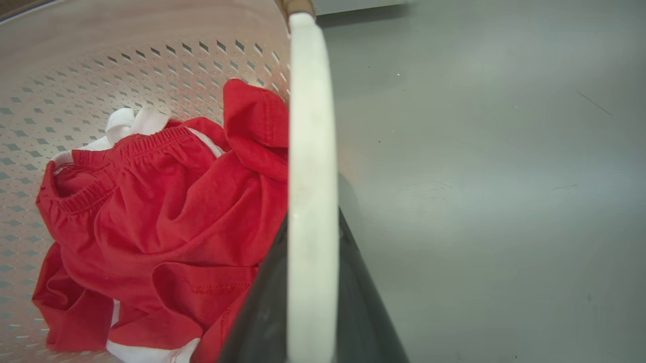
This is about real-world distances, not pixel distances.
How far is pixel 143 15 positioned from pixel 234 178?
0.11 m

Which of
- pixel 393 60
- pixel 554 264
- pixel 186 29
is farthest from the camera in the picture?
pixel 393 60

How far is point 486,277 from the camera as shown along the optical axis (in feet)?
0.59

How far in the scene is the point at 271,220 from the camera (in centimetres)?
16.3

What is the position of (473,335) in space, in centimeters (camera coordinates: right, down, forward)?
(10.8, 9.7, 17.6)

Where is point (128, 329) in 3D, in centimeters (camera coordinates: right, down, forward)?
(-13.3, 8.7, 16.2)

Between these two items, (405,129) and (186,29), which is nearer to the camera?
(186,29)

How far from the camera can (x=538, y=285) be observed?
0.17 meters

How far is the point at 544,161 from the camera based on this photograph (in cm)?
18.7

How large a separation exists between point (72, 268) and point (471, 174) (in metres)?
0.34

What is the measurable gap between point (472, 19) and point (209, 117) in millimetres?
249

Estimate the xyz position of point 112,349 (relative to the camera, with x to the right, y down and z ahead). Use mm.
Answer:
(-147, 102, 163)

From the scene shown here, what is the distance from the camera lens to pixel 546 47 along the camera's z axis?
20.0 centimetres

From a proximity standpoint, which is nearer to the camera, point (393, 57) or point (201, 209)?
point (201, 209)

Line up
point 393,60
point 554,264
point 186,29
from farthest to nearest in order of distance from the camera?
1. point 393,60
2. point 554,264
3. point 186,29

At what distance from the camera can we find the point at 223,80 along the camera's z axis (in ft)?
0.57

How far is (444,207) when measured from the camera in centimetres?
19.6

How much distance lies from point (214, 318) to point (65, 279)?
0.543ft

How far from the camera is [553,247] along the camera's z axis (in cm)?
17.6

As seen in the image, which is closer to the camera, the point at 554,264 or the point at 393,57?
the point at 554,264

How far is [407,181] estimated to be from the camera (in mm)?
206

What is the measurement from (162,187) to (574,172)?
302 millimetres

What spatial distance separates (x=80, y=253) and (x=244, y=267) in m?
0.15
